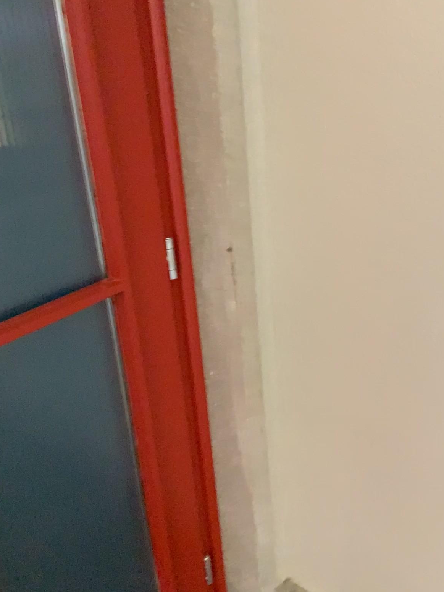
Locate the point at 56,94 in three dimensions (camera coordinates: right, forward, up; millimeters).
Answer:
(-280, 1029, 340)

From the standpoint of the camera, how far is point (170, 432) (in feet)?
4.55

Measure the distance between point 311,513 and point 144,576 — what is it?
442mm

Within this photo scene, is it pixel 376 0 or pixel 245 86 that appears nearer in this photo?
pixel 376 0

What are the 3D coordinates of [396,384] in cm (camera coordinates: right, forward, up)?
(36, 125, -18)

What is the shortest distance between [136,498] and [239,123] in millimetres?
819

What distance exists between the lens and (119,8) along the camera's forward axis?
1033mm

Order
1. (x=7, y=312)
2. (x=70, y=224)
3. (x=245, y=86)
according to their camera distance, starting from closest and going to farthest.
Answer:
1. (x=7, y=312)
2. (x=70, y=224)
3. (x=245, y=86)

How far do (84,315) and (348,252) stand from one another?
0.53 meters

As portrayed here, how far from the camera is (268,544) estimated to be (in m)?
1.69

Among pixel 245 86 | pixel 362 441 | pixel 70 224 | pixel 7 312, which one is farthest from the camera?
pixel 362 441

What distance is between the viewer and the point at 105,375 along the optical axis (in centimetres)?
124

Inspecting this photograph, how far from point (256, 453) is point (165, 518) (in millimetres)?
279

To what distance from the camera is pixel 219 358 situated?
1335 mm

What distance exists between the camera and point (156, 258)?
1.23m

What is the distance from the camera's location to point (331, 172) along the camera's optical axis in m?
1.18

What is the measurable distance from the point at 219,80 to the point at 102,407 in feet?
2.21

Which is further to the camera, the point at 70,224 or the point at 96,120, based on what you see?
the point at 70,224

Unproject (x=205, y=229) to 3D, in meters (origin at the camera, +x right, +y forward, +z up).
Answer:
(-0.03, 1.23, 0.13)

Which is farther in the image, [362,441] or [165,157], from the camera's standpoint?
[362,441]

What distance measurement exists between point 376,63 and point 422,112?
117 mm

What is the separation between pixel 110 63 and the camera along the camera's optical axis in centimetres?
104

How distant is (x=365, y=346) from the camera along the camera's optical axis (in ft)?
4.17
